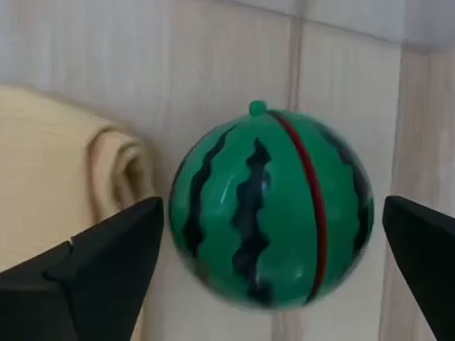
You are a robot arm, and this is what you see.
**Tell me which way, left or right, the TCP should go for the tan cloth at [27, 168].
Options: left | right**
left

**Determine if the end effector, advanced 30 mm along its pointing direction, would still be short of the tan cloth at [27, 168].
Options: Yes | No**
No

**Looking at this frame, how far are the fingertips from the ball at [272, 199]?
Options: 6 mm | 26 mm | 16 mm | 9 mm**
26 mm

